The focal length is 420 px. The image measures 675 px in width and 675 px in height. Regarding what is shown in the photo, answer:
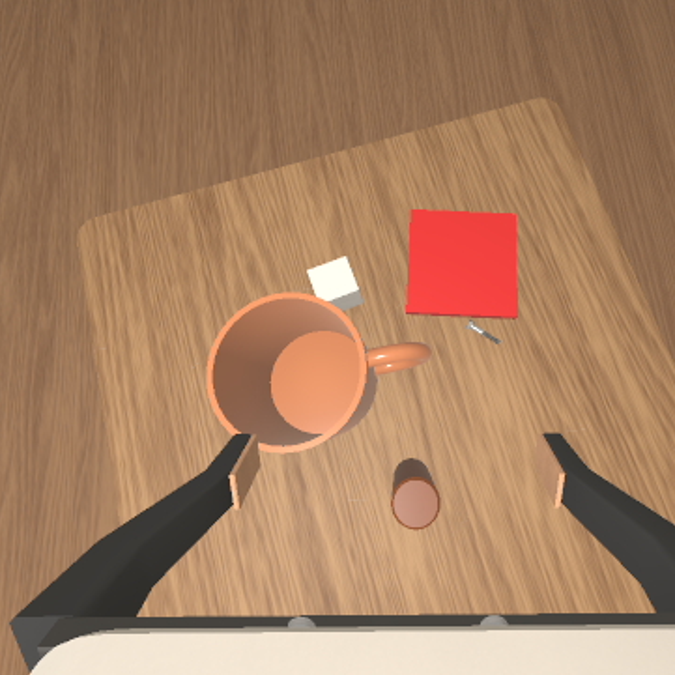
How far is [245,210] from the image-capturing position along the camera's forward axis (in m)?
0.34

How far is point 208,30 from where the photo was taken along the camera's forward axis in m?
0.37

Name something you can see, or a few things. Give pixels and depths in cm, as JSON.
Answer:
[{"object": "block", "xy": [335, 283], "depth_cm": 27.7}, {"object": "cylinder", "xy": [414, 494], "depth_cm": 20.6}, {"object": "tile", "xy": [462, 264], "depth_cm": 29.4}, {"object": "bolt", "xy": [481, 331], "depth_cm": 28.6}, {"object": "mug", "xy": [298, 371], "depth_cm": 30.4}]

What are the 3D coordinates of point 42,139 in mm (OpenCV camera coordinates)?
(-235, -164, 376)

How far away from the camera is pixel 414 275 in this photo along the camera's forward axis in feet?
0.98

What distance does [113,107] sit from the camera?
1.221 ft

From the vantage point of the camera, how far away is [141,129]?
36.5 centimetres

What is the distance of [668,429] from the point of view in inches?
10.21

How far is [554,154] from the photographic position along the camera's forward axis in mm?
304

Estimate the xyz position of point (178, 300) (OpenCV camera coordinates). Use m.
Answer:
(-0.113, -0.029, 0.332)

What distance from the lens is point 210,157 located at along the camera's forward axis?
0.35 metres
